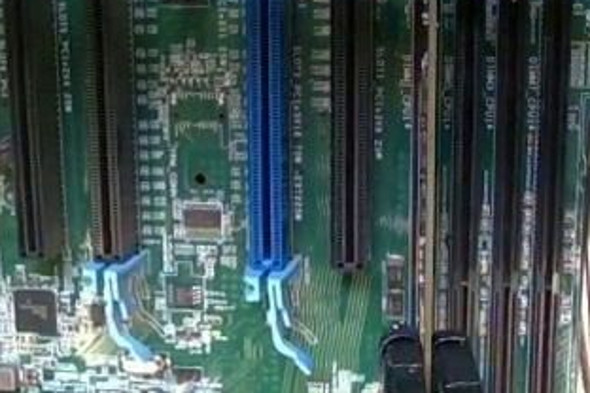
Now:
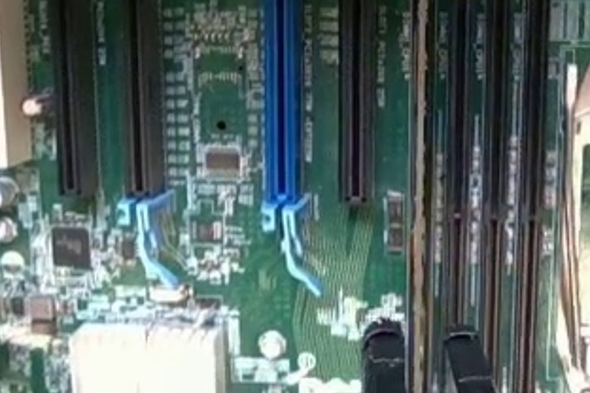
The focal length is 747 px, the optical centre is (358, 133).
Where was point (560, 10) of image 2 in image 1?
[581, 53]
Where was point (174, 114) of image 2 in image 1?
[149, 166]
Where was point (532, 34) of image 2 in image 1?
[549, 80]
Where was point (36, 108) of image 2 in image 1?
out of view
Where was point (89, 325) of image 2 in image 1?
out of view
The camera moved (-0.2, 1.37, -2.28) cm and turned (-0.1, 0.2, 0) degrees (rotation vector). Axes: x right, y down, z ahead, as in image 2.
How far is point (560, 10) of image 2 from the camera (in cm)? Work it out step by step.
Match in image 1: (581, 53)
Lens distortion: small
Without the rotation = (581, 53) rotated by (0.1, -0.2, 0) degrees = (578, 52)
Parallax in y = 52 - 10 = 42 px
Pixels from centre = 52 - 133 = -81 px
Depth = (focal length * move down - pixels from centre * move ahead) / parallax = (747 * 1.37 - (-81) * (-2.28)) / 42 = (1023.39 - 184.68) / 42 = 838.71 / 42 = 20.0 cm
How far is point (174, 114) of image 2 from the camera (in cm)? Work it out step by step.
Match in image 1: (149, 166)
Lens distortion: small
Without the rotation = (149, 166) rotated by (0.1, -0.2, 0) degrees = (146, 165)
Parallax in y = 165 - 114 = 51 px
Pixels from centre = 165 - 133 = 32 px
Depth = (focal length * move down - pixels from centre * move ahead) / parallax = (747 * 1.37 - 32 * (-2.28)) / 51 = (1023.39 - (-72.96)) / 51 = 1096.35 / 51 = 21.5 cm
